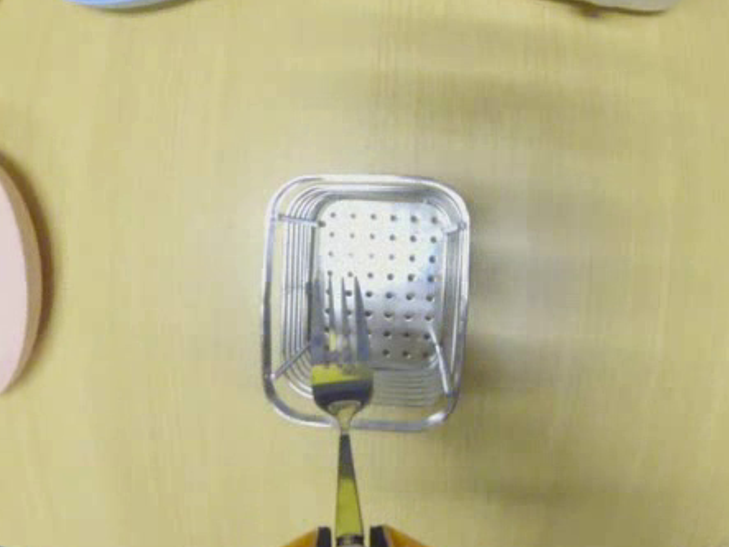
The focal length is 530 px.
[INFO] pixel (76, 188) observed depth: 30.8 centimeters
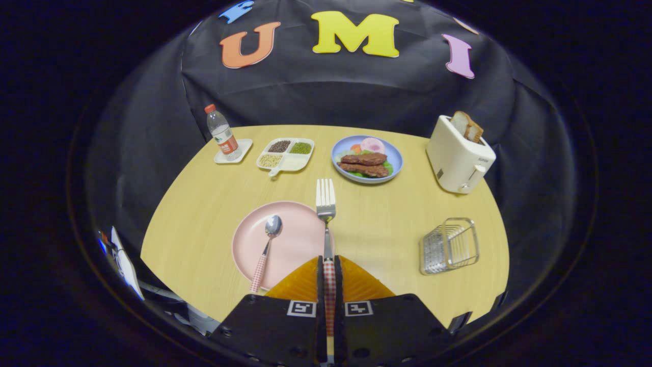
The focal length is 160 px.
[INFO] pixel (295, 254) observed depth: 28.1 centimeters
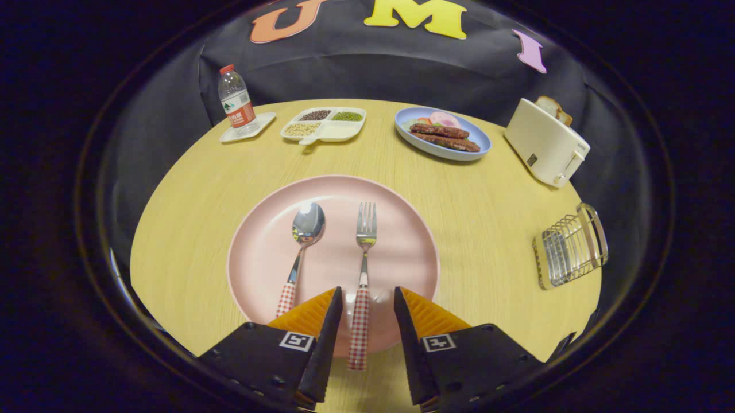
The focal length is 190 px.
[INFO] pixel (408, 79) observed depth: 44.7 centimeters
